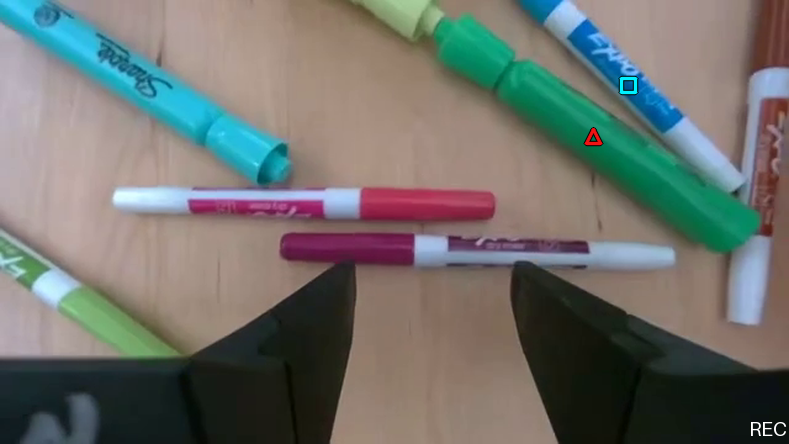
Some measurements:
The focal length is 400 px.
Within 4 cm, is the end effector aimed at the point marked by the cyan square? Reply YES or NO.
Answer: NO.
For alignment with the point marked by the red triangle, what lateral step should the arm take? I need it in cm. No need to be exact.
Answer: That's 6 cm right.
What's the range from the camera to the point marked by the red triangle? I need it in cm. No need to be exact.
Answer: I'd estimate 14 cm.
